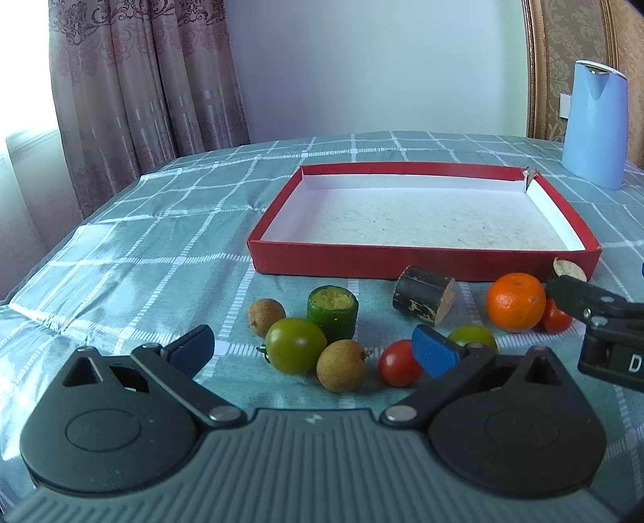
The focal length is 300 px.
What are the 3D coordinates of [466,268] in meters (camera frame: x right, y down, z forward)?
(0.119, 0.010, 0.212)

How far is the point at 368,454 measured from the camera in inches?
1.91

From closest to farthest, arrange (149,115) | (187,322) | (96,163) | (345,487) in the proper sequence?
(345,487), (187,322), (96,163), (149,115)

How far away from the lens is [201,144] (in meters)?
1.048

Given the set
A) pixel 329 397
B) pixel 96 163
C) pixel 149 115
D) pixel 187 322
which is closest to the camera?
pixel 329 397

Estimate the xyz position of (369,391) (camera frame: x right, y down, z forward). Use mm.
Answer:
(32, 78, 157)

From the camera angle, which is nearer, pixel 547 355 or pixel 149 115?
pixel 547 355

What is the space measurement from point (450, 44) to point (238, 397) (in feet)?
4.021

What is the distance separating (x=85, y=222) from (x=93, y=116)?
514 mm

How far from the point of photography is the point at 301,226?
323mm

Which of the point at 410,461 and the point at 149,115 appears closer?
the point at 410,461

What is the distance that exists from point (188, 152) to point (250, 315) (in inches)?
40.59

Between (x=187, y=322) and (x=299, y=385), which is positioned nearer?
(x=299, y=385)

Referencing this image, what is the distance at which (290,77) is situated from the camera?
1.133m

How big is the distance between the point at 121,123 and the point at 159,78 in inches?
9.57

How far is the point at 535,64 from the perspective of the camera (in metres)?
0.646

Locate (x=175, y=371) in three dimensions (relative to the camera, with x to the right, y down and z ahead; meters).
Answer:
(-0.041, 0.034, 0.077)

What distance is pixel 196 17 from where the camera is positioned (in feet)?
2.945

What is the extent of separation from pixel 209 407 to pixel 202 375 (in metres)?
0.131

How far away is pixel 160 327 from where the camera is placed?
0.217 m

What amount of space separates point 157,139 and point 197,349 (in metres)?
0.979

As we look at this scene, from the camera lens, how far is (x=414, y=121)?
3.499 ft

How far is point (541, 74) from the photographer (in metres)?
0.653
